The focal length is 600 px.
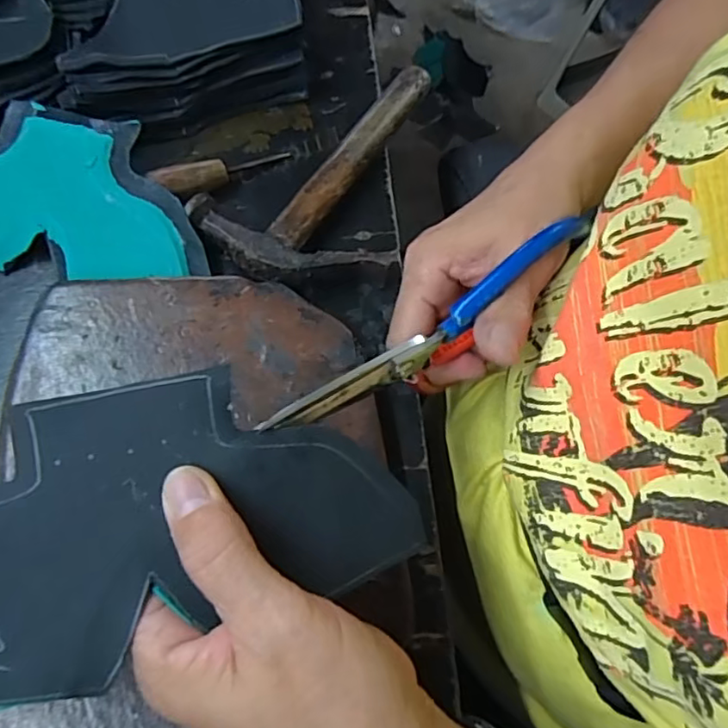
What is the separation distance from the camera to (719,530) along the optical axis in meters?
0.175

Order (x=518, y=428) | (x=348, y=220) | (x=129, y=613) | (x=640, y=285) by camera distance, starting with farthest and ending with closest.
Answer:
(x=348, y=220), (x=518, y=428), (x=640, y=285), (x=129, y=613)

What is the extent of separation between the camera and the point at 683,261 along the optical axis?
201 mm

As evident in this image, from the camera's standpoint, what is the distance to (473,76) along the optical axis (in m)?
1.459

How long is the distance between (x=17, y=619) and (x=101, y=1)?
0.370 metres

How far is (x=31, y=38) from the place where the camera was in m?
0.344

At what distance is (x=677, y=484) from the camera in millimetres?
189

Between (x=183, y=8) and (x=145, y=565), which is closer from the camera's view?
(x=145, y=565)

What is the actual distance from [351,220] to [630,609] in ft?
0.811

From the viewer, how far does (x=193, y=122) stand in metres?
0.377

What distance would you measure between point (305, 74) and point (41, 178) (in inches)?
7.01

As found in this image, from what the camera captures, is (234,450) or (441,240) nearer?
(234,450)

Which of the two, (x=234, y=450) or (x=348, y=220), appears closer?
(x=234, y=450)

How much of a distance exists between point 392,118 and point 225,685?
1.059 feet

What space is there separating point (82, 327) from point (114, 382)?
0.121 feet

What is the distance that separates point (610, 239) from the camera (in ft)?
0.763

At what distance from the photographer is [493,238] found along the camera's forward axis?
0.884 feet

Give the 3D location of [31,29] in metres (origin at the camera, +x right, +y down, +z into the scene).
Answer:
(-0.198, -0.199, 0.346)

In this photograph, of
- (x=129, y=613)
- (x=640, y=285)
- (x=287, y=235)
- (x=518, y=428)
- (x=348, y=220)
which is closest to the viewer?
(x=129, y=613)

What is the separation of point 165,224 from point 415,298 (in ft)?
0.476

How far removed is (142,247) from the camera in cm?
32.2

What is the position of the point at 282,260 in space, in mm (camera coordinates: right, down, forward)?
(-44, -55, 314)

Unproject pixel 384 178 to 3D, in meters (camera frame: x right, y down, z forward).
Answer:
(0.012, -0.116, 0.377)
